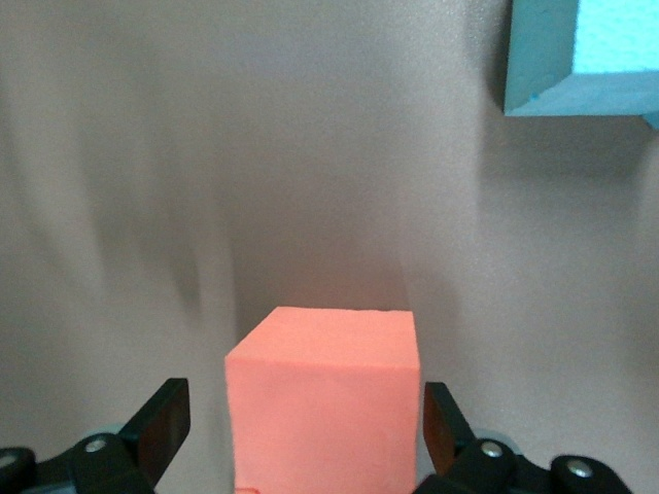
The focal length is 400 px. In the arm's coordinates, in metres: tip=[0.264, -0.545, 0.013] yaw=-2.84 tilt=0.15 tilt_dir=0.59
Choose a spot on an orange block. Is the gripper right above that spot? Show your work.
Orange block: at (324, 396)
Where the gripper would land: (307, 402)
Error right in the picture ≈ 0.014 m
Error up in the picture ≈ 0.023 m
Picture right, in the arm's axes = (cos(yaw), sin(yaw)) = (cos(-2.84), sin(-2.84)) = (-0.955, -0.297)
Picture up, in the arm's axes = (-sin(yaw), cos(yaw)) = (0.297, -0.955)
Move = error right × picture right + error up × picture up = 0.014 × (-0.955, -0.297) + 0.023 × (0.297, -0.955) = (-0.007, -0.026) m
New position = tip + move = (0.264, -0.545) + (-0.007, -0.026) = (0.257, -0.571) m
Length of the move = √((-0.007)² + (-0.026)²) = 0.027 m
Lined up (within 0.02 m)? 0.027 ≥ 0.02, so no
